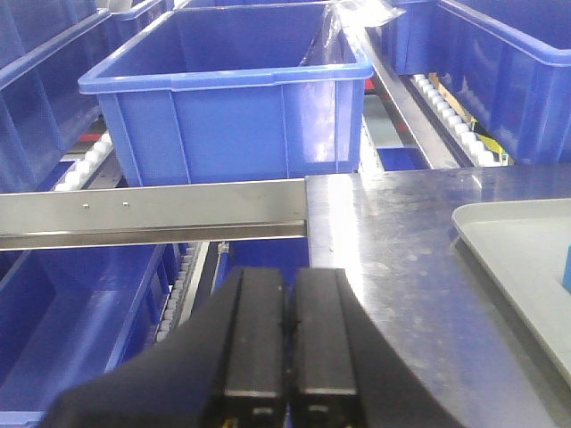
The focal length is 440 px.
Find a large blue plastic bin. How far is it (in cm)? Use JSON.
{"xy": [209, 100], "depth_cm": 53.6}
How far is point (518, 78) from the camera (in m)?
0.573
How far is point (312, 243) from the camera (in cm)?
41.7
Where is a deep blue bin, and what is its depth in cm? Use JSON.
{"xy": [45, 111], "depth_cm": 68.0}
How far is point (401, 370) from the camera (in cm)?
7.8
